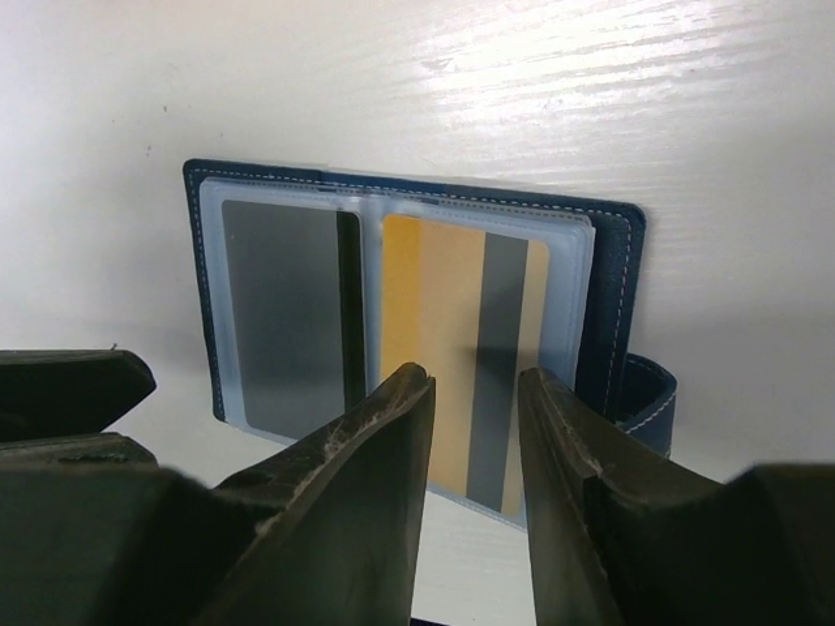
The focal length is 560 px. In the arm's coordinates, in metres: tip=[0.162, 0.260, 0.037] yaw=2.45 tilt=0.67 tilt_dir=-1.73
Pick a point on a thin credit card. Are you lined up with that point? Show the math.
Thin credit card: pixel (462, 274)
Going straight down, the gripper lands at: (494, 359)
Error right in the image ≈ -0.011 m
Error up in the image ≈ 0.024 m
Image right, in the arm's axes = (cos(yaw), sin(yaw)) = (cos(2.45), sin(2.45)) = (-0.770, 0.638)
Image up, in the arm's axes = (-sin(yaw), cos(yaw)) = (-0.638, -0.770)
Move = error right × image right + error up × image up = -0.011 × (-0.770, 0.638) + 0.024 × (-0.638, -0.770) = (-0.007, -0.025) m
Goal = tip + move = (0.162, 0.260) + (-0.007, -0.025) = (0.155, 0.235) m
Length of the move = √((-0.007)² + (-0.025)²) = 0.026 m
Lined up (within 0.02 m)? 0.026 ≥ 0.02, so no
